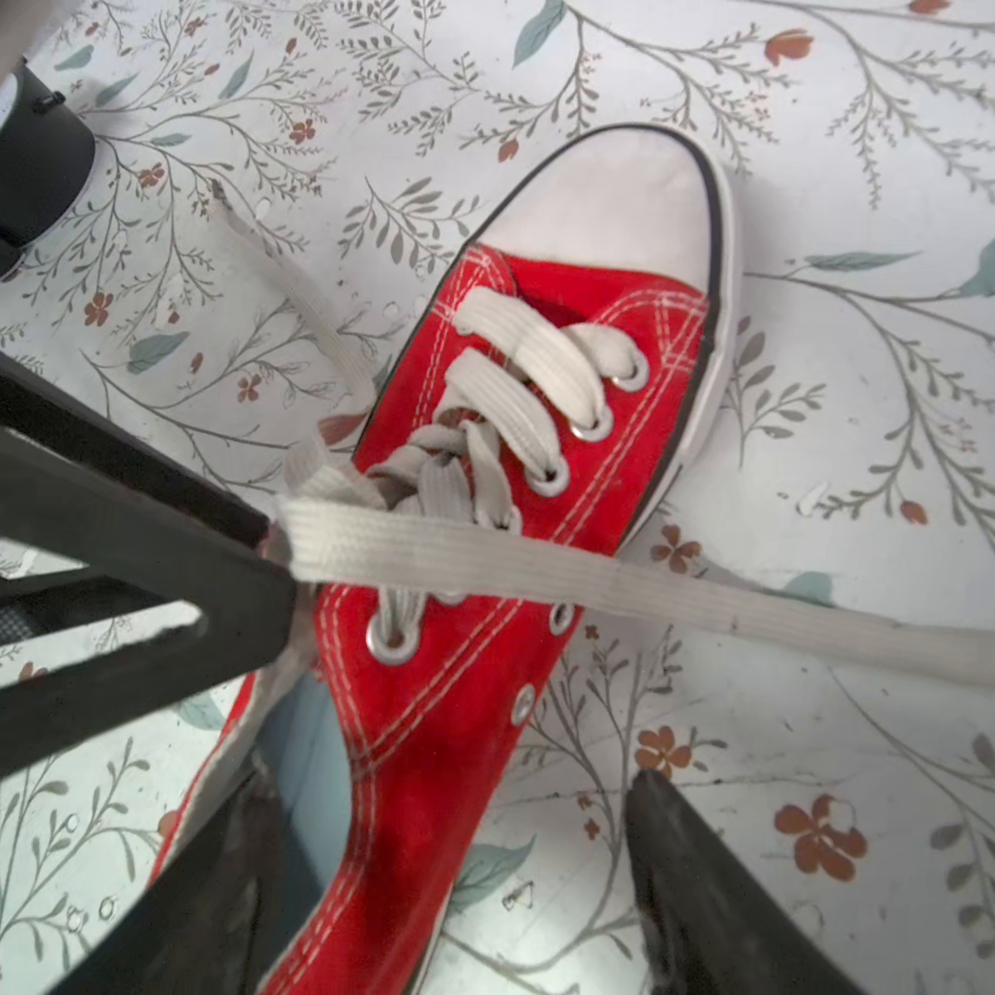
How far does the shoe at (585, 295) lie from the point of view of this shot? A rough figure will do. 142mm.
Is the shoe at (585, 295) right of the gripper or left of it? Right.
